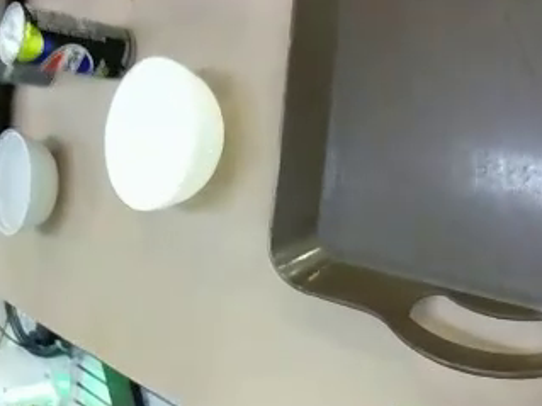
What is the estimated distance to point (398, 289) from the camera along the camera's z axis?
1.118 ft

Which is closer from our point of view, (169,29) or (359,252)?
(359,252)

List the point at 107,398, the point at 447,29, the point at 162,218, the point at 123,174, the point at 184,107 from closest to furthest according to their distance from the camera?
the point at 447,29 → the point at 184,107 → the point at 123,174 → the point at 162,218 → the point at 107,398

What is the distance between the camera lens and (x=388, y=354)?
0.352 meters

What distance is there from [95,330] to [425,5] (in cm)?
42.2

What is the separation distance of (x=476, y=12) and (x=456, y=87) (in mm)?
43

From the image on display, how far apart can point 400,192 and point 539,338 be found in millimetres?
114

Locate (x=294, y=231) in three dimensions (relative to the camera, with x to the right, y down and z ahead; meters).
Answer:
(0.015, 0.018, 0.385)

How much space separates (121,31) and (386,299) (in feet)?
1.147

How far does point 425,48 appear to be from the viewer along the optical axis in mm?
339

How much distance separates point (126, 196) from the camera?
1.496ft

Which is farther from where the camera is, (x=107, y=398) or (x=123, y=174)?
(x=107, y=398)

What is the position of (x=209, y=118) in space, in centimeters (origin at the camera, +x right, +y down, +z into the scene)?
(-4.2, -6.0, 43.0)

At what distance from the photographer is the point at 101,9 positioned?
1.914 ft

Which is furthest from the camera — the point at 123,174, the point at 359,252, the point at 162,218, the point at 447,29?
the point at 162,218

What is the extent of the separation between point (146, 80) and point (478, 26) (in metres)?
0.241

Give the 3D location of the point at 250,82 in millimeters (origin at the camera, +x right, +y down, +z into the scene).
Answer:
(-14, -87, 438)

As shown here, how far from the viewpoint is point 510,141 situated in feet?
0.996

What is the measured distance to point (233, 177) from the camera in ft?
1.466

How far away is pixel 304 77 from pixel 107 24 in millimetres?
241

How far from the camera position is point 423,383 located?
0.335m

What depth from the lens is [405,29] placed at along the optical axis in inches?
13.68

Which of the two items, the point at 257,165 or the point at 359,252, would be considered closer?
the point at 359,252
